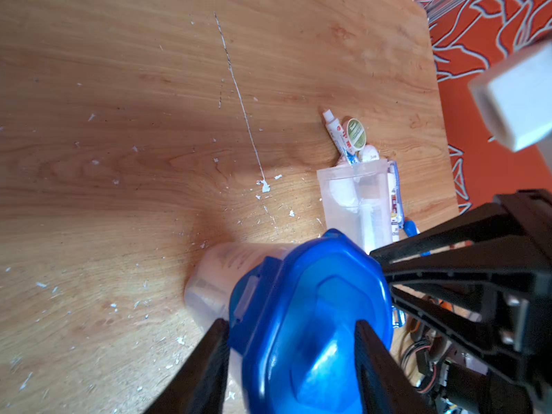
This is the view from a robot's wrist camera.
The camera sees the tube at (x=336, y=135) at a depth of 30.4 cm.
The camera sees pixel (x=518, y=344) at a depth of 10.3 cm.
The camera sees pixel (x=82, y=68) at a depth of 18.1 cm.
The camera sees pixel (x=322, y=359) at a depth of 9.4 cm.
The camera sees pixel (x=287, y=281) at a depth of 9.3 cm.
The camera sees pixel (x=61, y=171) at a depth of 17.1 cm.
